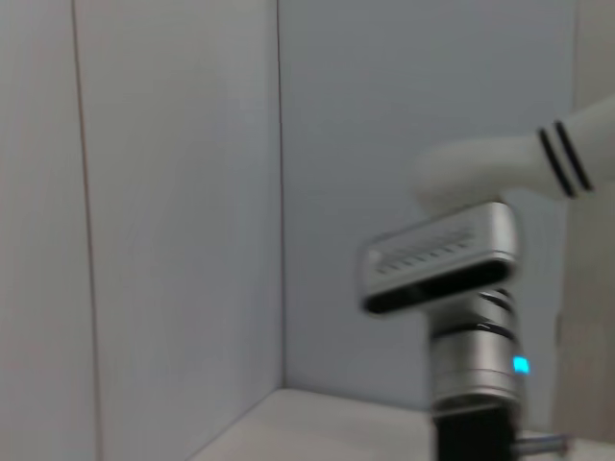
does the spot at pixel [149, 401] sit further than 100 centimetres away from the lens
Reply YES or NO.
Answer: NO
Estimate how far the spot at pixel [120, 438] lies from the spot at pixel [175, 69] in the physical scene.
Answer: 36.2 centimetres
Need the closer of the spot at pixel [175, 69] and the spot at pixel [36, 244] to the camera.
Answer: The spot at pixel [36, 244]
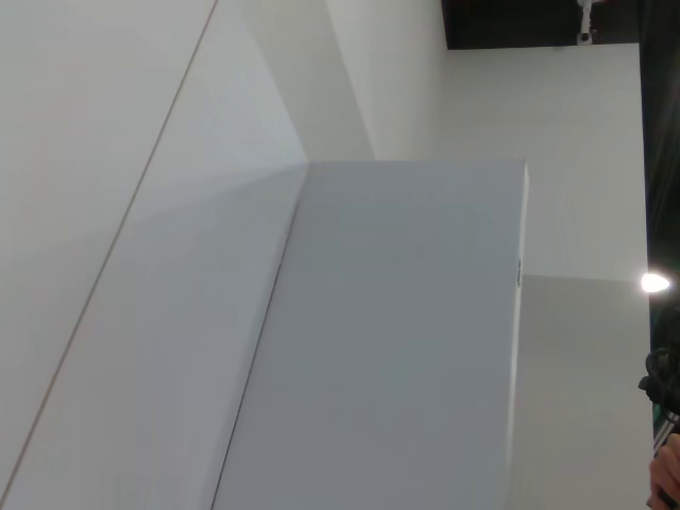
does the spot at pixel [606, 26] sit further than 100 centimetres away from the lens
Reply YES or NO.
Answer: YES
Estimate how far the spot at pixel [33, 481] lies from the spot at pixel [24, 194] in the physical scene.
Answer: 24.2 centimetres
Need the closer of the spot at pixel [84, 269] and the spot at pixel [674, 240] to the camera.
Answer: The spot at pixel [84, 269]
